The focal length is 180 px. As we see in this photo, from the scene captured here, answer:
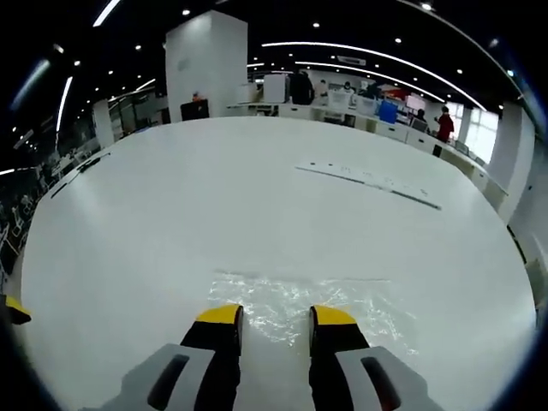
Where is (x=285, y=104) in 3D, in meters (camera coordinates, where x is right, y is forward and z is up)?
(0.125, 1.747, 1.318)

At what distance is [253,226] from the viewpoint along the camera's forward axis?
0.664ft

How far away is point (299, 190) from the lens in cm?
26.4

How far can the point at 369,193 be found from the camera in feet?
0.86

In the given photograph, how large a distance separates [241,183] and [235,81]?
8.666 ft

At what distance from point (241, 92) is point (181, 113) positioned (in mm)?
979

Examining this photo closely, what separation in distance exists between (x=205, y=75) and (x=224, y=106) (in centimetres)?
54.6

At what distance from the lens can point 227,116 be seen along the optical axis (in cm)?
214.8

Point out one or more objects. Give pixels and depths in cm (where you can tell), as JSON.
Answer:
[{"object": "clear plastic zip bag", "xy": [295, 301]}, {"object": "white round table", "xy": [171, 214], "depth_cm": 21.9}, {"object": "long thin white strip", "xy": [369, 180], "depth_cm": 29.7}]

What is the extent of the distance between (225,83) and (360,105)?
1.79 m

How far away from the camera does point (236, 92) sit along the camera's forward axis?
184.2 cm

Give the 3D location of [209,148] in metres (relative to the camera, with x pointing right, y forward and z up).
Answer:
(-0.173, 0.433, 0.191)

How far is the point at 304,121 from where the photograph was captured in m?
0.77

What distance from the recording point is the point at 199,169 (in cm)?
32.9

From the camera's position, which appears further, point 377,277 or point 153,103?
point 153,103

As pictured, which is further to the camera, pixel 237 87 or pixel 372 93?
pixel 372 93

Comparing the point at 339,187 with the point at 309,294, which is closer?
the point at 309,294

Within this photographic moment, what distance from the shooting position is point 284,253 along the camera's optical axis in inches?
6.83
